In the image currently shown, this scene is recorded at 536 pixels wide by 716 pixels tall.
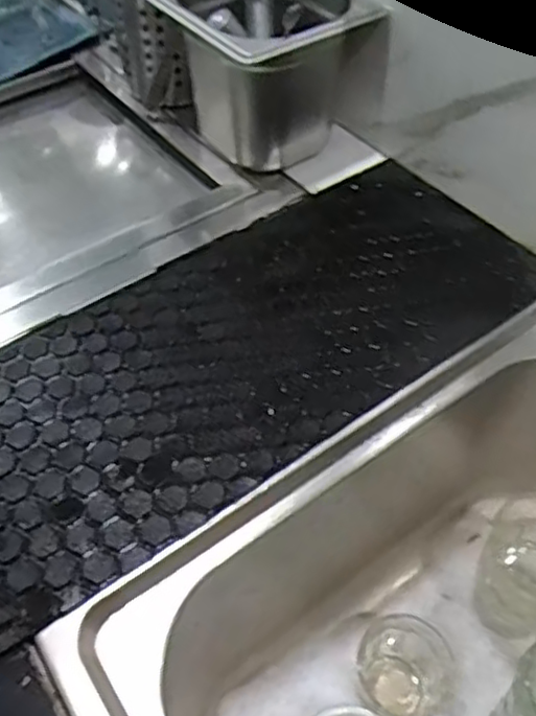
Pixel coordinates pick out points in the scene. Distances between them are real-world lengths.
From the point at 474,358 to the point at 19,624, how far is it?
37.8cm

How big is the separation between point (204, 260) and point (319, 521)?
9.93 inches

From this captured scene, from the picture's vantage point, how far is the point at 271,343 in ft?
1.864

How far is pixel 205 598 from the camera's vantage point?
554mm

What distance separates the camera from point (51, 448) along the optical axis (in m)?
0.498

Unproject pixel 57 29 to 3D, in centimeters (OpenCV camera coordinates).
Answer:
(-29.8, -46.5, 97.1)

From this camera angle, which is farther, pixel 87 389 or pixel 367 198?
pixel 367 198

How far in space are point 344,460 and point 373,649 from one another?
19.4 centimetres

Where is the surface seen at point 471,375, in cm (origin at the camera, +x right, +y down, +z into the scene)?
(16.2, 1.4, 55.8)

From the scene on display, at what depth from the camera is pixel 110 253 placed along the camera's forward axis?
0.663 metres

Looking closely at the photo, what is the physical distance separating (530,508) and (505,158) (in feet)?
1.008

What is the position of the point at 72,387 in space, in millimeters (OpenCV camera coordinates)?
(-151, 22, 539)

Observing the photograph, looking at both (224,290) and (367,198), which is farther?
(367,198)

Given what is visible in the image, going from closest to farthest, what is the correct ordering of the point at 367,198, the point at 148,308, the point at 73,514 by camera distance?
the point at 73,514, the point at 148,308, the point at 367,198

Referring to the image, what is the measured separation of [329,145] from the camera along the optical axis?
29.29 inches

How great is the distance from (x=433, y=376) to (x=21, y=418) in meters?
0.314

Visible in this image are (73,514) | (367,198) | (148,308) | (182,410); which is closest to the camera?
(73,514)

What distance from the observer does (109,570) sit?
17.37 inches

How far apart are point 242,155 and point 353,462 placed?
14.55 inches

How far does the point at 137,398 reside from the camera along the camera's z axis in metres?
0.529

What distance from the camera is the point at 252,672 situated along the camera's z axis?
594 millimetres

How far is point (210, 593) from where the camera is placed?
0.558m

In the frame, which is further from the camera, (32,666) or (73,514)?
(73,514)
